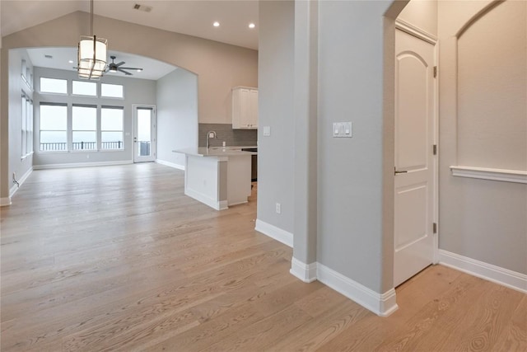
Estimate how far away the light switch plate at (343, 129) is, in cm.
217.4
